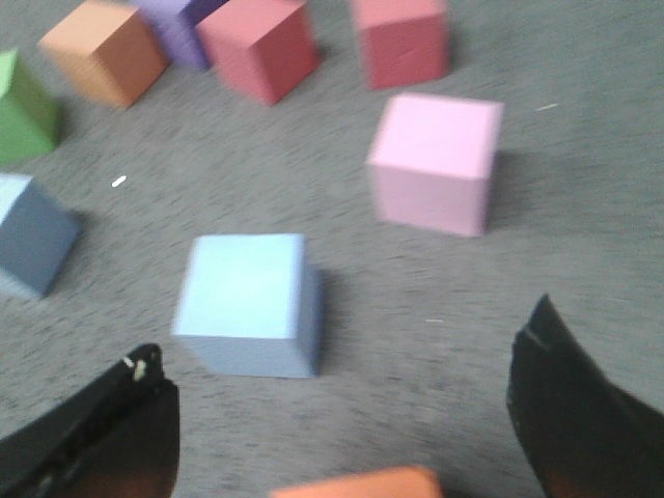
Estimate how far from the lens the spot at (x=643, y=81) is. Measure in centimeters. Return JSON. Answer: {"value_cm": 38}
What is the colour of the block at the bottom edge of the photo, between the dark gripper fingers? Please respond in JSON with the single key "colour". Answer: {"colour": "orange"}
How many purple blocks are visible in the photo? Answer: One purple block.
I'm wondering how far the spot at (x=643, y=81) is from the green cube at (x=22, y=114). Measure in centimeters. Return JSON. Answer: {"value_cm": 47}
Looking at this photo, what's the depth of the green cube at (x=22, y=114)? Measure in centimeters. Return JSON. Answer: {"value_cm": 40}
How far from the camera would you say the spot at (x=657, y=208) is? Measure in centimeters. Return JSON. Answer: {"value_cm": 32}
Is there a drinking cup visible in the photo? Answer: No, there is not.
